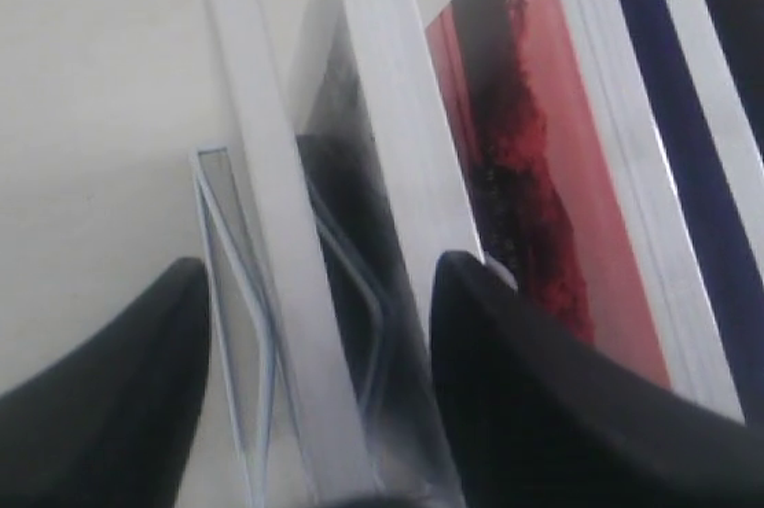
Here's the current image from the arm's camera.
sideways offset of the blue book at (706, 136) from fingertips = right by 10 centimeters
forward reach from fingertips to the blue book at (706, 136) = 7 centimeters
